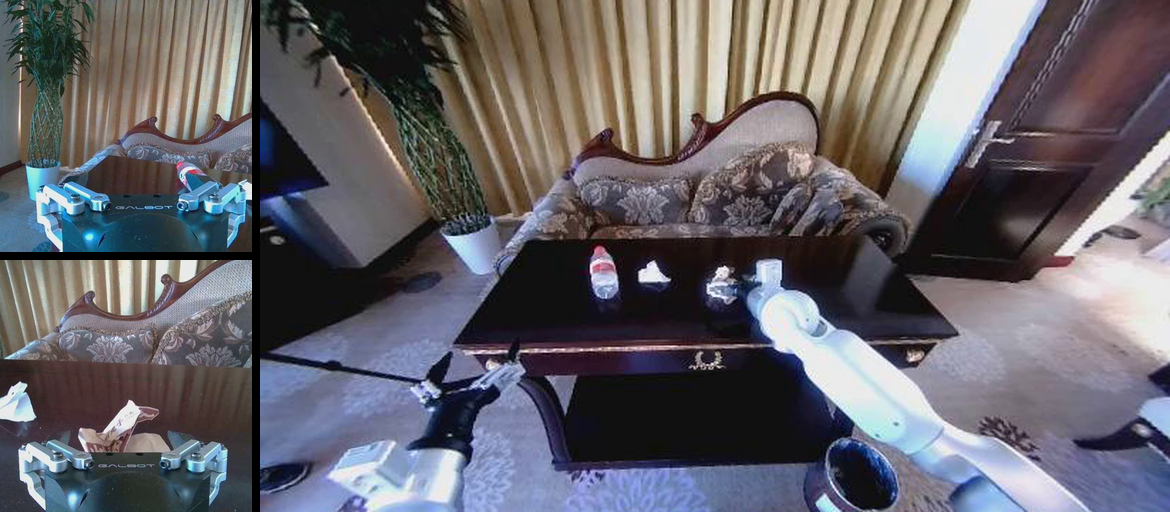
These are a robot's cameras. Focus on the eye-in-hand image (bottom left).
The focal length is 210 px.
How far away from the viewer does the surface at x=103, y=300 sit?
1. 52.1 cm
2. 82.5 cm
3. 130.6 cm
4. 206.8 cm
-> 4. 206.8 cm
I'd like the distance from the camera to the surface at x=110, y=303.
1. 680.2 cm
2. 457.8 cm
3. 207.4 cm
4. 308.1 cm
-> 3. 207.4 cm
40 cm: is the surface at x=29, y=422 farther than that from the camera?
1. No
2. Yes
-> 1. No
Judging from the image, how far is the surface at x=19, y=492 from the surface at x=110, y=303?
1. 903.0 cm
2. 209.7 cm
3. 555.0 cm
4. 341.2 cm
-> 2. 209.7 cm
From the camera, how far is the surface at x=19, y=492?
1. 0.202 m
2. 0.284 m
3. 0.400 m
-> 1. 0.202 m
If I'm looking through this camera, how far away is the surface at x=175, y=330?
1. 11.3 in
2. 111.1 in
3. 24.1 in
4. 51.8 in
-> 4. 51.8 in
